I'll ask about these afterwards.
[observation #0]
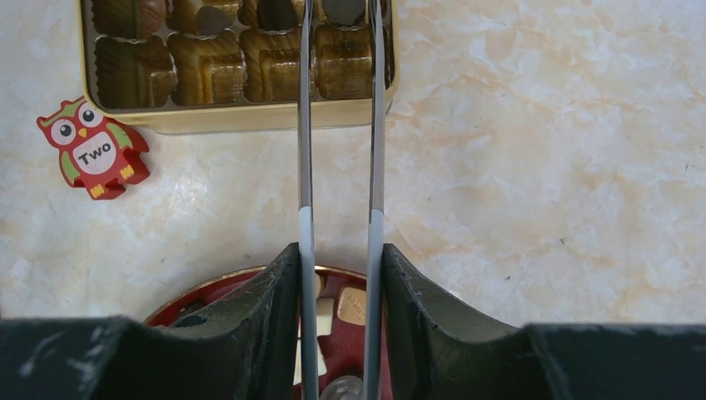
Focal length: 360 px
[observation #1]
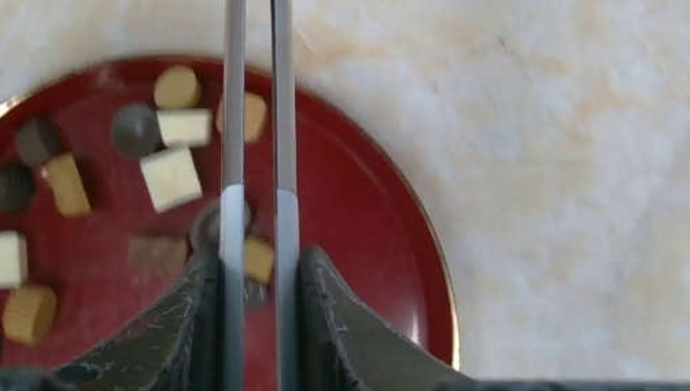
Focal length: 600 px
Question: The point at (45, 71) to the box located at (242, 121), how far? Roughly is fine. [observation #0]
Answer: 0.17 m or so.

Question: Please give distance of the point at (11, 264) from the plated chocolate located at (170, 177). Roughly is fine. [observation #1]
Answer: About 0.10 m.

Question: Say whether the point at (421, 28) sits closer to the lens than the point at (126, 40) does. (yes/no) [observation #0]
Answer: No

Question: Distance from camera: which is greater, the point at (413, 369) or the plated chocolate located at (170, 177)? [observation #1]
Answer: It would be the plated chocolate located at (170, 177).

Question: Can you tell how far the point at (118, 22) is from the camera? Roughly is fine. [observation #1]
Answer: About 0.33 m.

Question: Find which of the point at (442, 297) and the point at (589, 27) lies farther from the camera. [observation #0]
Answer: The point at (589, 27) sits farther back.

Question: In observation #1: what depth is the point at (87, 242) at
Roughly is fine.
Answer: 0.32 m, roughly.

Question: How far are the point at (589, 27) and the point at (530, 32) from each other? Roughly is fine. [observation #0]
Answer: 0.04 m

